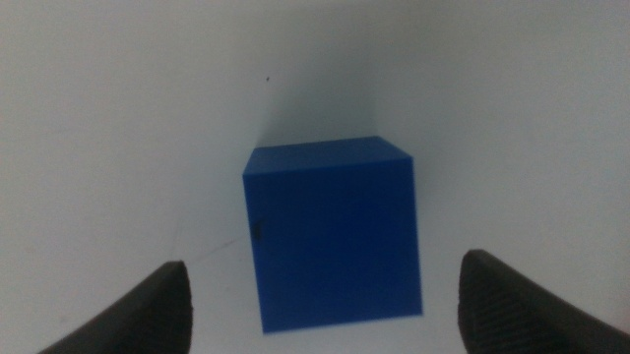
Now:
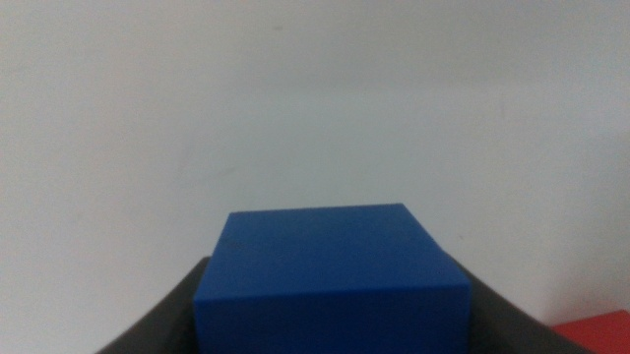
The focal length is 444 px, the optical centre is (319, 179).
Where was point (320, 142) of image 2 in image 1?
hidden
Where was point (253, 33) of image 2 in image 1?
[251, 72]
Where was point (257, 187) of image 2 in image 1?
hidden
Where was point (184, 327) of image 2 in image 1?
on the gripper
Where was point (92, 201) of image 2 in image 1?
[88, 281]
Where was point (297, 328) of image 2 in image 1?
moved
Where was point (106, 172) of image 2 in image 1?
[101, 248]
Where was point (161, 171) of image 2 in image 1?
[163, 240]
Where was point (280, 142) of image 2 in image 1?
hidden
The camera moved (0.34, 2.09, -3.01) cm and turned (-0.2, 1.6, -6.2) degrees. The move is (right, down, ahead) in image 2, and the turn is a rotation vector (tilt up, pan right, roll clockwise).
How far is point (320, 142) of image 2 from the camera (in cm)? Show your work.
In image 1: hidden, so can't triangulate
Depth ~ 21.4 cm
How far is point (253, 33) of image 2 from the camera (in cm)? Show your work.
In image 1: (251, 72)
Lens distortion: small
With the camera's turn undone = (251, 72) rotated by (0.2, -1.6, 6.2) degrees = (250, 62)
Disparity in y = 62 - 33 = 29 px
Pixels from centre = 62 - 179 = -117 px
Depth = (focal length * move down - pixels from centre * move ahead) / disparity = (444 * 2.09 - (-117) * (-3.01)) / 29 = (927.96 - 352.17) / 29 = 575.79 / 29 = 19.9 cm
